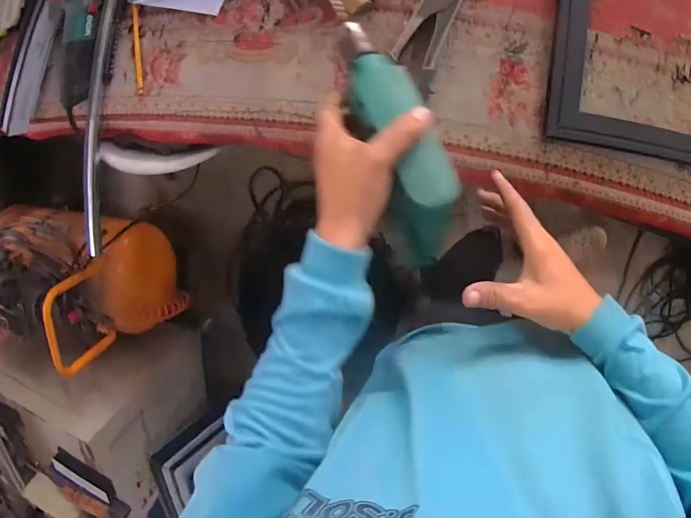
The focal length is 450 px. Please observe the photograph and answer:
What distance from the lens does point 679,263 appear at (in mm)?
1117

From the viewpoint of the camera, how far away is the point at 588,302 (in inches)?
14.26

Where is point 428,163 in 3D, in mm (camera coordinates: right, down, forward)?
(67, -80, 364)

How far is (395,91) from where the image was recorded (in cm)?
37.3

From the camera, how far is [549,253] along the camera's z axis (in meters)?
0.374

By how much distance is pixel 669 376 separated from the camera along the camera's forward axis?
0.310 metres

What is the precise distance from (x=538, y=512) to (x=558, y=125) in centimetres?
44.3

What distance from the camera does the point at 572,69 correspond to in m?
0.446

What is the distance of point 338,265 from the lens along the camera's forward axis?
1.185 ft

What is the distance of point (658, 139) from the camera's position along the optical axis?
44.6cm

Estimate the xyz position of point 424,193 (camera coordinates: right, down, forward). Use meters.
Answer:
(0.064, -0.054, 0.360)

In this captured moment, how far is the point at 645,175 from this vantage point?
464mm

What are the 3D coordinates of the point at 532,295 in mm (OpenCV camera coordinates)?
(164, 32, 366)
